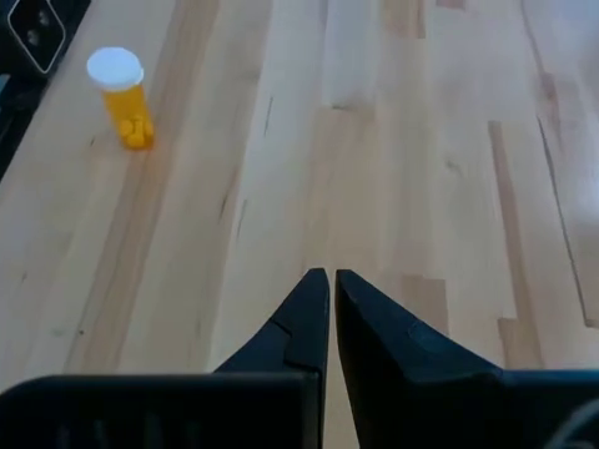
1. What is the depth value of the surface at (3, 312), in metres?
~0.211 metres
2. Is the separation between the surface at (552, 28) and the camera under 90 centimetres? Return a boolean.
true
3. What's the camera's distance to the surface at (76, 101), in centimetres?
~27.5 centimetres
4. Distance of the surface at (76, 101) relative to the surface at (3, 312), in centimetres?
~14.4 centimetres
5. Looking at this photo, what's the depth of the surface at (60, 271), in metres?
~0.224 metres
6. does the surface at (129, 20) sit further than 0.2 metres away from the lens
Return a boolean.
true
